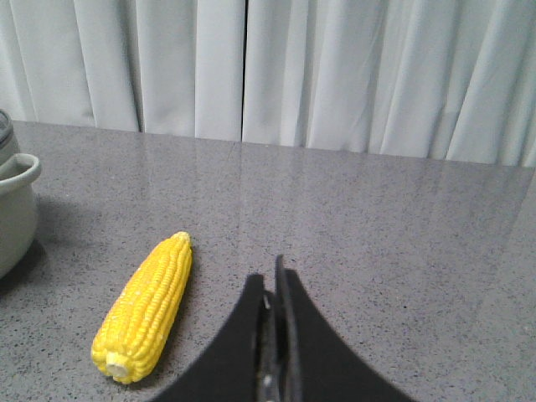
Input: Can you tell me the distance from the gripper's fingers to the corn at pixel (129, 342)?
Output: Something like 9.0 inches.
